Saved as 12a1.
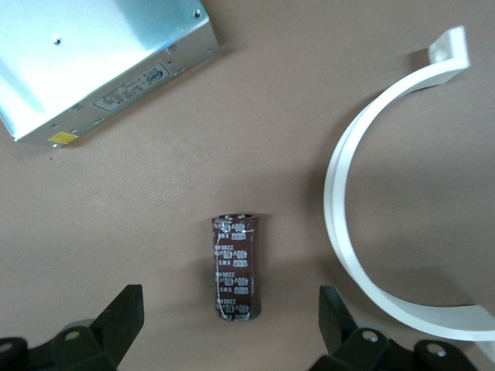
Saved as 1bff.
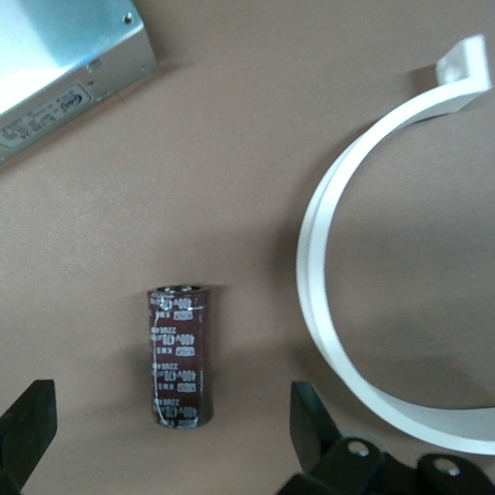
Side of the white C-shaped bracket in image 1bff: right.
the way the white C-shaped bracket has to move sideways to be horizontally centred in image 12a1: left.
